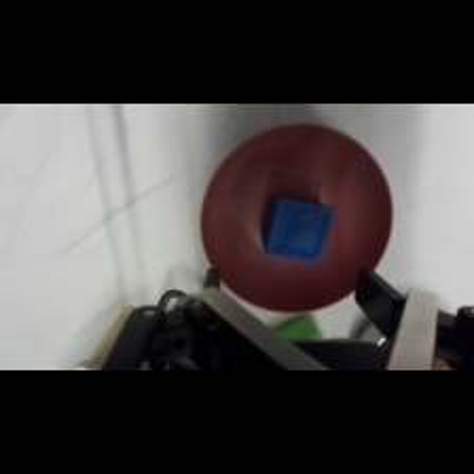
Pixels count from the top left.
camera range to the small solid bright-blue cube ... 25cm
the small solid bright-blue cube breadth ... 6cm
